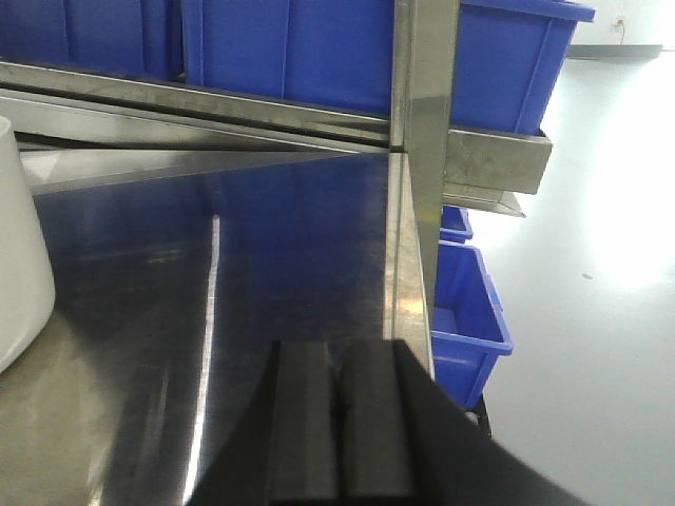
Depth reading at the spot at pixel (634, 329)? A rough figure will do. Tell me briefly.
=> Estimated at 1.63 metres.
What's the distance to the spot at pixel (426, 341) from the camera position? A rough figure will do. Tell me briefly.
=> Looks like 0.32 metres.
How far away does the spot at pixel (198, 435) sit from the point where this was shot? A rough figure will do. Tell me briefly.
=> 0.25 metres.
